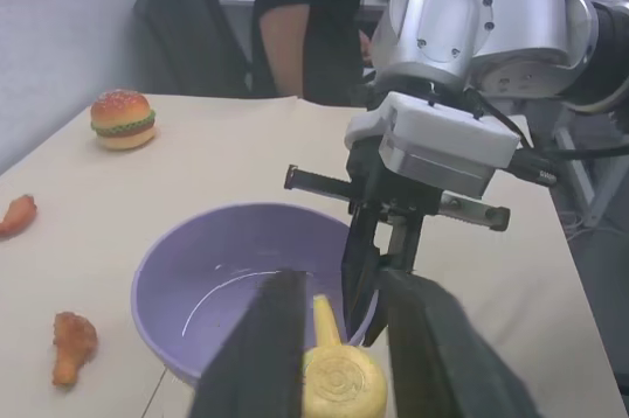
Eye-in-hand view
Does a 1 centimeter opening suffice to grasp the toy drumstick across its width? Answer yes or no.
no
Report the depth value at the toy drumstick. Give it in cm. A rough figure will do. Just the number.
38
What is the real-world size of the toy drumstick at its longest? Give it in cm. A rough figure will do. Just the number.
6
